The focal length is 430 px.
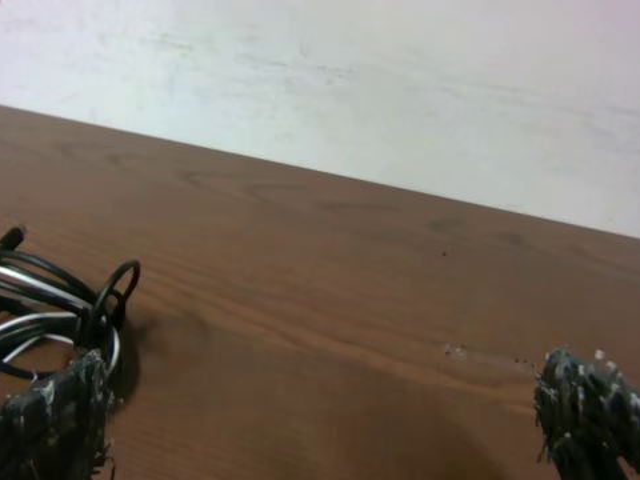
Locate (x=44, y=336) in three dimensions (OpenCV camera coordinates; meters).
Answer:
(-0.196, 0.069, 0.303)

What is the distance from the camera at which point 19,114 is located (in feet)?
2.23

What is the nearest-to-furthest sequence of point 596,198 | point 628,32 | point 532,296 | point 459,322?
1. point 459,322
2. point 532,296
3. point 628,32
4. point 596,198

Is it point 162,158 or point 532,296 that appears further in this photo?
point 162,158

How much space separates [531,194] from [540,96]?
125mm

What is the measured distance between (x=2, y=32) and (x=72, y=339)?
62.9 cm

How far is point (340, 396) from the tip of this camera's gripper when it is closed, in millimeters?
213

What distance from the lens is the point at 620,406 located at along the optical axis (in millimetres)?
72

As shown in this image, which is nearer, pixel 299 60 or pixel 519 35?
pixel 519 35

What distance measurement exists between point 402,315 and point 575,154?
0.34m

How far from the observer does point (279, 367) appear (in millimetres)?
310

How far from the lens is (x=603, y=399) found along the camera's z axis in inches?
2.93

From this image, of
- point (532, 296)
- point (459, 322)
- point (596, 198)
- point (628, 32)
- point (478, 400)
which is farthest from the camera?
point (596, 198)

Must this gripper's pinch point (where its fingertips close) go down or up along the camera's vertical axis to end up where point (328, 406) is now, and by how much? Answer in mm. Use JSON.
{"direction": "down", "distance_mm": 76}

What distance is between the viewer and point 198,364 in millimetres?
303

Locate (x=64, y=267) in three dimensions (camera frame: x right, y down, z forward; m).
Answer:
(-0.225, 0.024, 0.375)

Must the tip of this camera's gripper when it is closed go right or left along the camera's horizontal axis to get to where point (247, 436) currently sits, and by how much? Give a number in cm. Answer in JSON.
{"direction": "left", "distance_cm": 4.2}

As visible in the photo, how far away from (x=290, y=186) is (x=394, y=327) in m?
0.27

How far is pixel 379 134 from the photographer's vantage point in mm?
585

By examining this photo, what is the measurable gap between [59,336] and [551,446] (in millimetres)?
296

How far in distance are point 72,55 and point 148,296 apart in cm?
48.9

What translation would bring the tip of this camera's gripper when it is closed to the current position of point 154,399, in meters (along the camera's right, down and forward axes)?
(-0.105, 0.068, 0.180)

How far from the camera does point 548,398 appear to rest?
9.0 centimetres

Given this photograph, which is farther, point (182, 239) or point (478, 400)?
point (182, 239)

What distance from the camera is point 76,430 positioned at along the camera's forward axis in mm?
81

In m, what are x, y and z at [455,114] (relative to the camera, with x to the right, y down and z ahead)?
(0.172, -0.161, 0.552)

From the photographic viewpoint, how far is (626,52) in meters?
0.48
